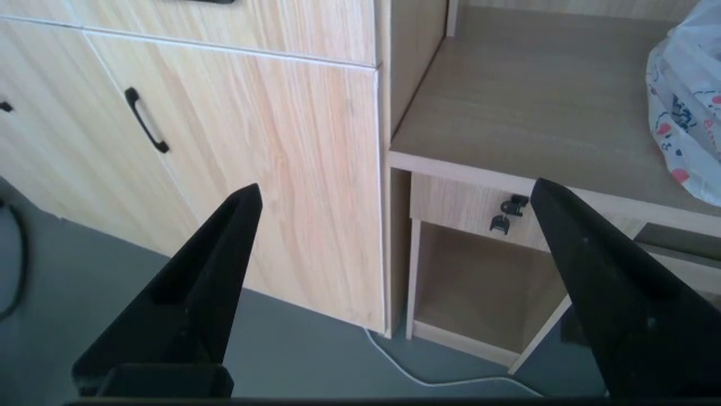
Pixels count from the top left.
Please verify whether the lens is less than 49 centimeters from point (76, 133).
no

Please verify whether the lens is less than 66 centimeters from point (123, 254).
no

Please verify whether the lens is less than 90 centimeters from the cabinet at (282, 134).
yes

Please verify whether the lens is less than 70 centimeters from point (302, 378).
no

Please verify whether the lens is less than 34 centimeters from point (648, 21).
no

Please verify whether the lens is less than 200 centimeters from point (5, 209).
yes

